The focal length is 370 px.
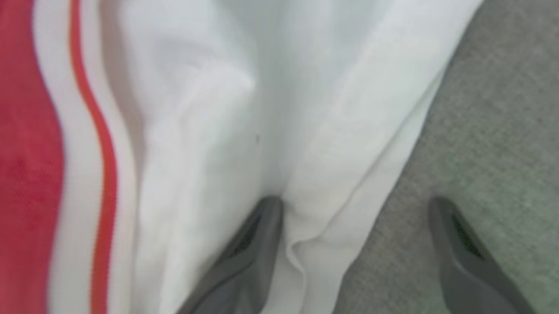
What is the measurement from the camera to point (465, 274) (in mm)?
70

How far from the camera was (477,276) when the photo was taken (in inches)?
2.69

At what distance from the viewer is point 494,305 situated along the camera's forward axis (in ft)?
0.20

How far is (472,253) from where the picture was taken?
0.247 ft
